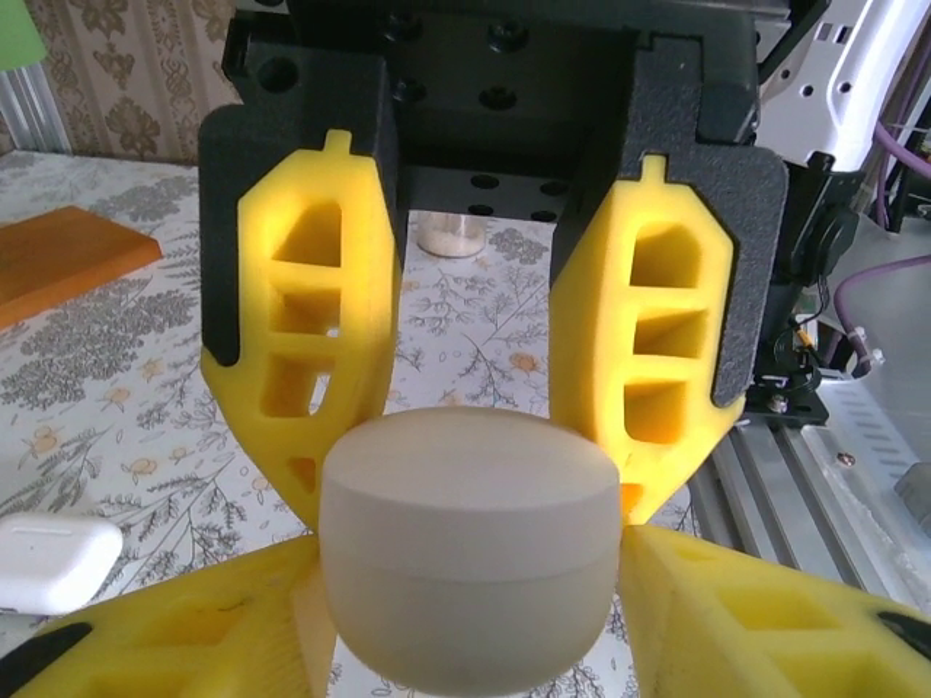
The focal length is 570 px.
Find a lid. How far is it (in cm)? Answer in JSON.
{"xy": [441, 493], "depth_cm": 6.5}
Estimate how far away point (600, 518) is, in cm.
6.8
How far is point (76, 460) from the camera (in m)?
0.312
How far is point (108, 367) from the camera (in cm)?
37.4
